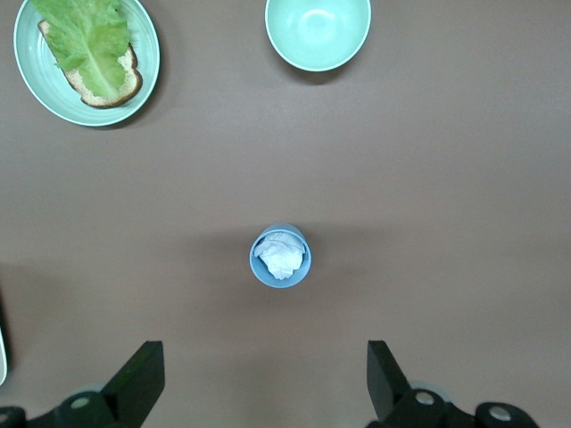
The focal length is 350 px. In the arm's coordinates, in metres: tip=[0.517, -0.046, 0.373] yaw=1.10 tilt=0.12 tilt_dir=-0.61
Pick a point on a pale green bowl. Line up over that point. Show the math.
Pale green bowl: at (316, 35)
Spot straight below the gripper: (285, 207)
Offset right in the image ≈ 0.047 m
Offset up in the image ≈ 0.244 m
Image right, in the arm's axes = (cos(yaw), sin(yaw)) = (cos(1.10), sin(1.10)) = (0.454, 0.891)
Image up, in the arm's axes = (-sin(yaw), cos(yaw)) = (-0.891, 0.454)
Move = offset right * image right + offset up * image up = 0.047 * (0.454, 0.891) + 0.244 * (-0.891, 0.454) = (-0.196, 0.153) m
Goal = tip + move = (0.517, -0.046) + (-0.196, 0.153) = (0.321, 0.107) m
Length of the move = sqrt((-0.196)^2 + 0.153^2) = 0.249 m
Already lined up (within 0.02 m)? 0.249 >= 0.02, so no
